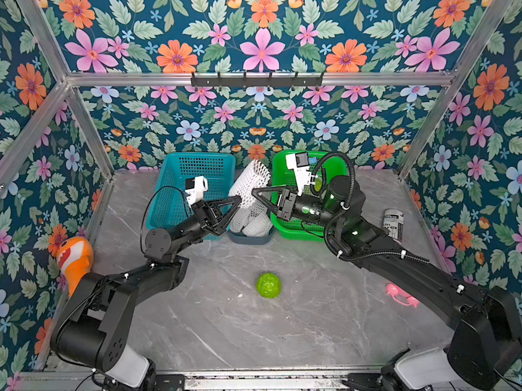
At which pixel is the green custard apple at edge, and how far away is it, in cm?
(269, 285), 87.0 cm
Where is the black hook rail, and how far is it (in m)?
(314, 80), 0.936 m
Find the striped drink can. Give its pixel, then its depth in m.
(394, 218), 1.041 m
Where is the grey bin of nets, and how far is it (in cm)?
(239, 239), 102.3 cm
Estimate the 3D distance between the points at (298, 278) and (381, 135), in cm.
61.8
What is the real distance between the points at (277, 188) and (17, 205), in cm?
66.3
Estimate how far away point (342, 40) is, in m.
0.873
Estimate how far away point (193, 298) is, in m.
0.908
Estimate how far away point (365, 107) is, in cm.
105.0
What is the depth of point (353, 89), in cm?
99.4
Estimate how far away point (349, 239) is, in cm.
59.2
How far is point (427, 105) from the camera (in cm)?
103.9
